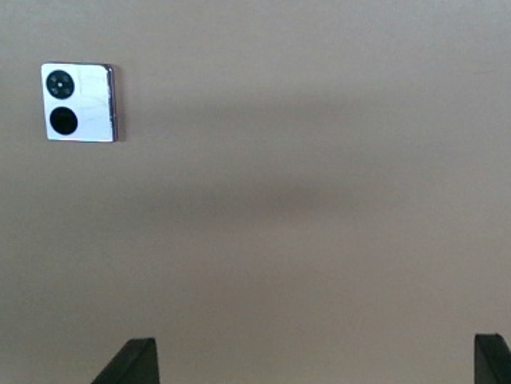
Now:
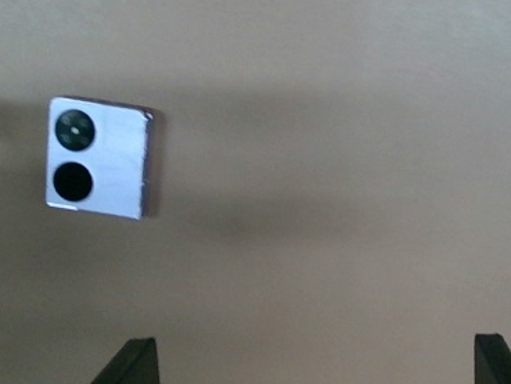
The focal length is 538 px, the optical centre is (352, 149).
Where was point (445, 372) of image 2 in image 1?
[340, 228]
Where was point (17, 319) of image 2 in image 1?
[39, 225]
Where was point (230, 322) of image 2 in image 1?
[186, 209]
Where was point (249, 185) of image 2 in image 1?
[185, 109]
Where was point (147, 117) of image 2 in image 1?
[108, 70]
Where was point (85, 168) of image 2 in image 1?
[70, 110]
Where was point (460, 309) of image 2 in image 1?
[343, 182]
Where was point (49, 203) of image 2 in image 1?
[49, 137]
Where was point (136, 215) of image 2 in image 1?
[110, 139]
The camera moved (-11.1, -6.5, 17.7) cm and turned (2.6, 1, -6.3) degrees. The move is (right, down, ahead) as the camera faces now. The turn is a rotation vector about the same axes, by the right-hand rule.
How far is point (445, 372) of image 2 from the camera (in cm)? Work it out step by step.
In image 1: (340, 228)
Lens distortion: small
Corrected for the turn = (340, 228) rotated by (-2.6, -1, 6.3) degrees = (320, 251)
Disparity in x = 320 - 445 = -125 px
Pixels from centre = 320 - 352 = -32 px
Depth = (focal length × move right - pixels from centre × move ahead) / disparity = (538 × (-11.1) - (-32) × 17.7) / (-125) = (-5971.8 - (-566.4)) / (-125) = -5405.4 / (-125) = 43.2 cm
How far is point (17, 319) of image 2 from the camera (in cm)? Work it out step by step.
In image 1: (39, 225)
Lens distortion: small
Corrected for the turn = (39, 225) rotated by (-2.6, -1, 6.3) degrees = (16, 215)
Disparity in y = 215 - 319 = -104 px
Pixels from centre = 215 - 149 = 66 px
Depth = (focal length × move down - pixels from centre × move ahead) / disparity = (538 × (-6.5) - 66 × 17.7) / (-104) = (-3497 - 1168.2) / (-104) = -4665.2 / (-104) = 44.9 cm
